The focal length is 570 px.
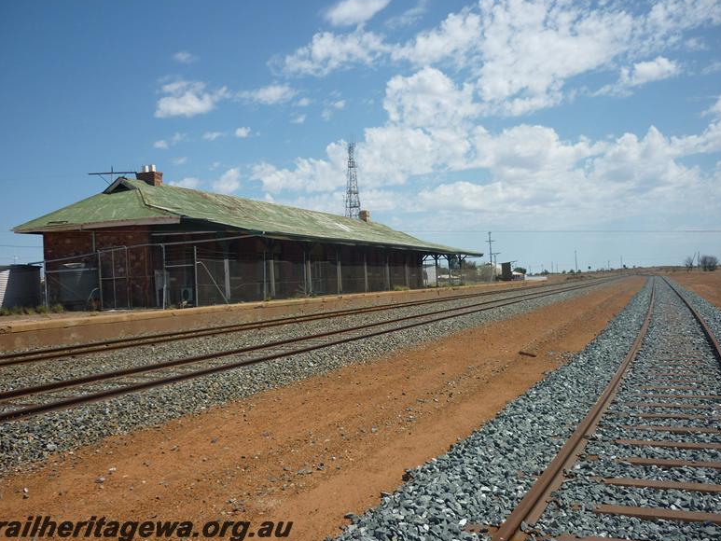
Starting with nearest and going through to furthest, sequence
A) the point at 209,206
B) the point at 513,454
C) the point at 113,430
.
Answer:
the point at 513,454, the point at 113,430, the point at 209,206

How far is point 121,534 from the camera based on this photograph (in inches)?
164

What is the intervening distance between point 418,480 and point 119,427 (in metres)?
3.81

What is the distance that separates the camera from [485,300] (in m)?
31.6

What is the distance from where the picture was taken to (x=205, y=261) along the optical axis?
23.0 metres

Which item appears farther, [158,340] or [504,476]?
[158,340]

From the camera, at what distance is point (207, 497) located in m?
4.79

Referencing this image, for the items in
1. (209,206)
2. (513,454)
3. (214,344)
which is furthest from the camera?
(209,206)

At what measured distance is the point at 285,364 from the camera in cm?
1074

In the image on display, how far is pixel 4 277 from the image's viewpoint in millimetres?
23959

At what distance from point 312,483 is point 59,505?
6.90 ft

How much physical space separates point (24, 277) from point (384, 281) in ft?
69.9

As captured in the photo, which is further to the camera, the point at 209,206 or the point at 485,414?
the point at 209,206

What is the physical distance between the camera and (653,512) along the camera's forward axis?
4.29 metres

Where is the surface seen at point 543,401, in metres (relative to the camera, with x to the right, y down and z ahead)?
(2.55, 1.83, 7.97)

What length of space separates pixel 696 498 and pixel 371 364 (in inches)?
279

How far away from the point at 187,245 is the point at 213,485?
849 inches

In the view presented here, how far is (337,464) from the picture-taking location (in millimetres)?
5609

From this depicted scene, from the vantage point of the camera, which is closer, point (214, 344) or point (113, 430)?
point (113, 430)

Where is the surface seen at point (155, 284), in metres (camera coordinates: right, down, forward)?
(-8.79, 0.58, 24.40)

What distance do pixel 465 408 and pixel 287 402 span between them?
2501 millimetres

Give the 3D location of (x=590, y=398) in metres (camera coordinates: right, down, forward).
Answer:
(3.25, 1.81, 8.07)

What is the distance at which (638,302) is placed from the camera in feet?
97.6
